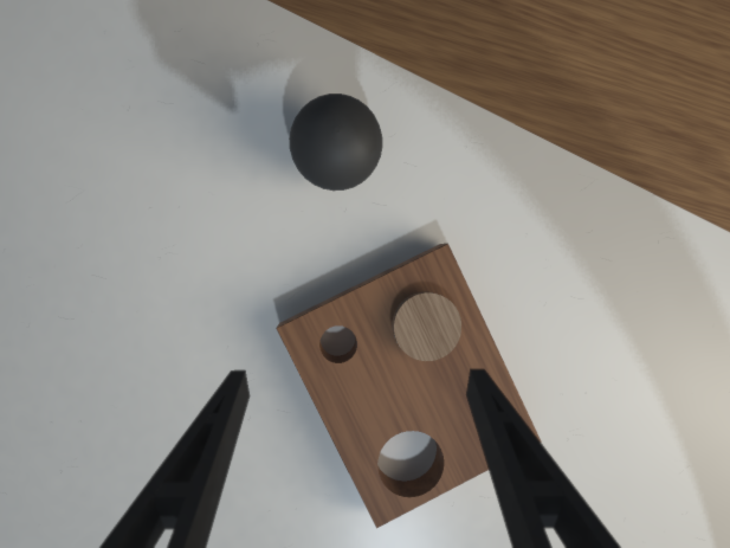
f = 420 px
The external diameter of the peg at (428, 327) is 43 mm.
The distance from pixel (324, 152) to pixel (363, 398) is 155 mm.
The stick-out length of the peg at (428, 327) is 8 mm.
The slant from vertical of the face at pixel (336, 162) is 54°.
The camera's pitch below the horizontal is 84°.
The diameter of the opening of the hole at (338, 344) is 24 mm.
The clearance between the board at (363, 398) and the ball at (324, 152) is 58 mm.
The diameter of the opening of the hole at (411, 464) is 44 mm.
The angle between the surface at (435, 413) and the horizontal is 0°.
